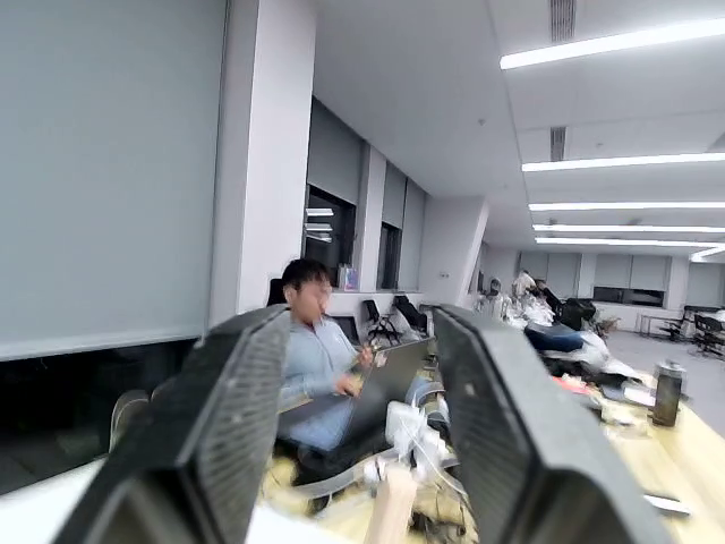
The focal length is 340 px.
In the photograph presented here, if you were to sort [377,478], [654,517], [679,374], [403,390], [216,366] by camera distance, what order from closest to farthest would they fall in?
[654,517], [216,366], [377,478], [403,390], [679,374]

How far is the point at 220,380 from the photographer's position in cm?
6.4

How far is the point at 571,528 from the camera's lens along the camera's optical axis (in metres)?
0.05

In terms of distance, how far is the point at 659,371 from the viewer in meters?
1.14

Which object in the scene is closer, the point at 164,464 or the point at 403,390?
the point at 164,464

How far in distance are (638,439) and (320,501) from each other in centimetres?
94.4

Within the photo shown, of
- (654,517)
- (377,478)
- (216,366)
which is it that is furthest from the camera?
(377,478)

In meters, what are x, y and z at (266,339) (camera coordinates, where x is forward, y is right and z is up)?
(0.079, -0.022, -0.011)

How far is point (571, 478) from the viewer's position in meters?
0.05

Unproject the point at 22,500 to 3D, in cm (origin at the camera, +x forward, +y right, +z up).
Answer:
(50.4, -51.6, -31.6)

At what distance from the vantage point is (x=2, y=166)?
108.1 cm

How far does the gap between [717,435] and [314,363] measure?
1301 mm

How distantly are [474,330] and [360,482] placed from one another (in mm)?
670

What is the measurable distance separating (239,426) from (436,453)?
2.274 feet

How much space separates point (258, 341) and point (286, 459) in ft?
2.35

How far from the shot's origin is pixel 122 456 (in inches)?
2.08

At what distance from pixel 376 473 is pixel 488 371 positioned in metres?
0.67

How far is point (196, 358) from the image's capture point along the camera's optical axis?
7.0 cm

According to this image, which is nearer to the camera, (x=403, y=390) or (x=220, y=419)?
(x=220, y=419)

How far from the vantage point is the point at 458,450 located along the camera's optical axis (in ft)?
0.26

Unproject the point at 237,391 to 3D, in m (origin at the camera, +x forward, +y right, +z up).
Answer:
(0.066, -0.024, -0.019)

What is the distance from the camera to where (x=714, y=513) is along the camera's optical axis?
646mm
